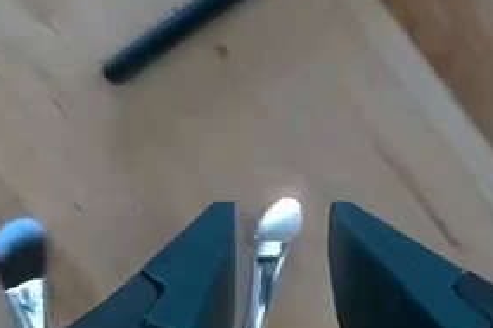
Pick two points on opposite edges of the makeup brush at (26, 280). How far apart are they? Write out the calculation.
Real span ≈ 1.1 cm
Opposite edges: (1, 281), (46, 280)
Span in pixels = √((46 - 1)² + (281 - 280)²) = 45 px
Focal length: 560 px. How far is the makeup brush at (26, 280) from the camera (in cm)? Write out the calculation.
Distance from the camera = focal length · real span / span in pixels = 560 · 1.1 / 45 = 13.7 cm
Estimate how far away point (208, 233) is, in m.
0.088
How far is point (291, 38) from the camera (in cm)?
11.2
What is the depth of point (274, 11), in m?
0.111
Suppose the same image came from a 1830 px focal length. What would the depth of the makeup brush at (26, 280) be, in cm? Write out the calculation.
Distance from the camera = focal length · real span / span in pixels = 1830 · 1.1 / 45 = 44.7 cm
